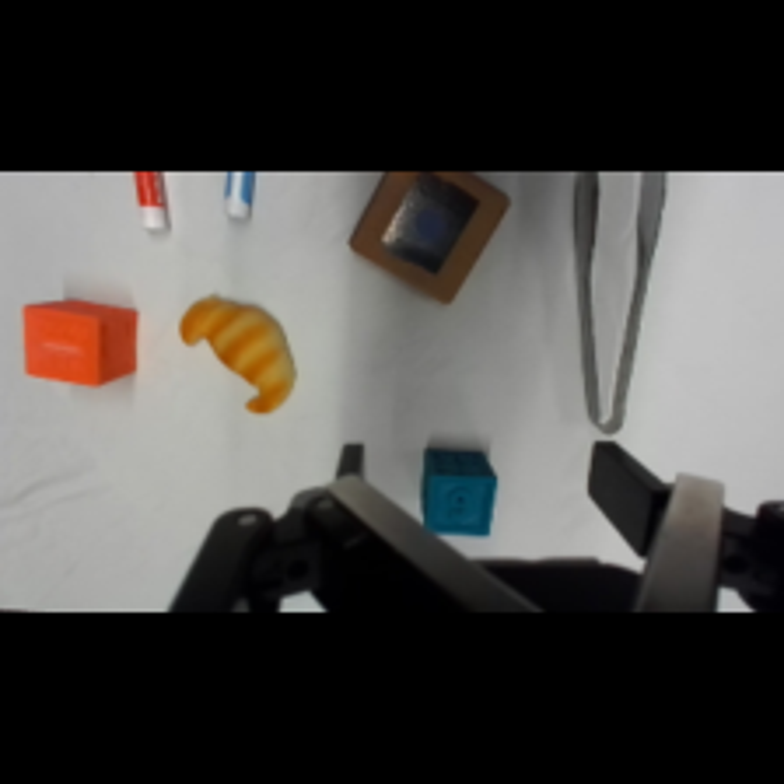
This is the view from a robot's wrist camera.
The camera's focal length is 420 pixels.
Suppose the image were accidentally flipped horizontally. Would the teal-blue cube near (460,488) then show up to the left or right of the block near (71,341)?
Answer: left
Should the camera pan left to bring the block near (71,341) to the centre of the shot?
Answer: yes
